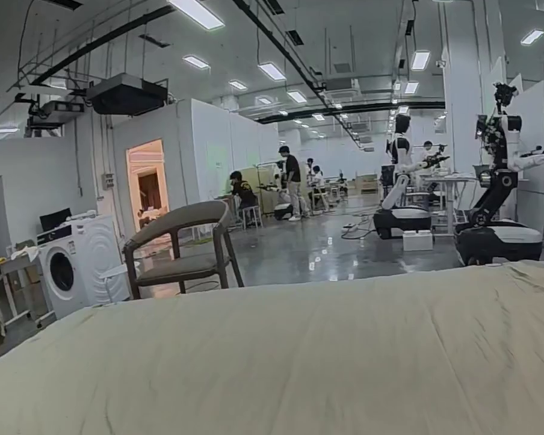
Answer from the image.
1. how far away is the surface at (455,23) from the camera in this shot
a: 515 centimeters b: 225 centimeters c: 340 centimeters
a: 515 centimeters
2. The surface at (139,298) from the surface at (455,23), distance?
a: 368 centimeters b: 210 centimeters c: 644 centimeters
c: 644 centimeters
3. is the surface at (325,201) behind the surface at (388,248) depth-wise
a: Yes b: No
a: Yes
